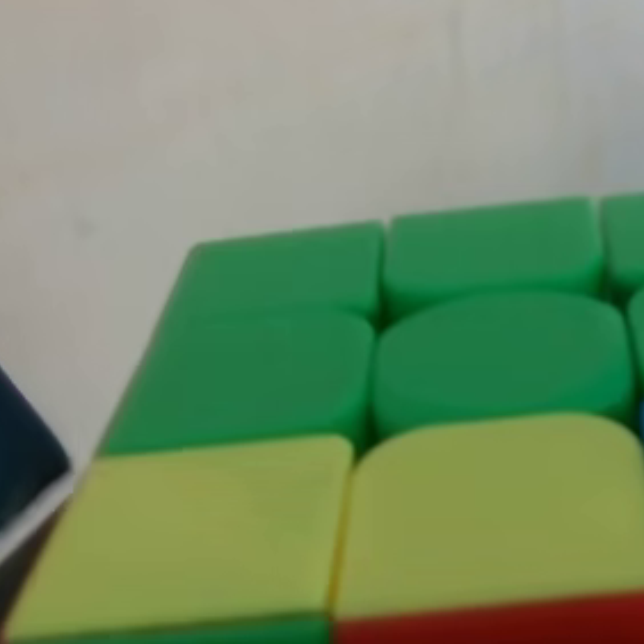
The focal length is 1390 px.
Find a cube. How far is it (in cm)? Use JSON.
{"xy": [508, 355], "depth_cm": 10.0}
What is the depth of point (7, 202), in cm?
35.1
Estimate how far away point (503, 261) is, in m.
0.115
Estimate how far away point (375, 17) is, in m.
0.415
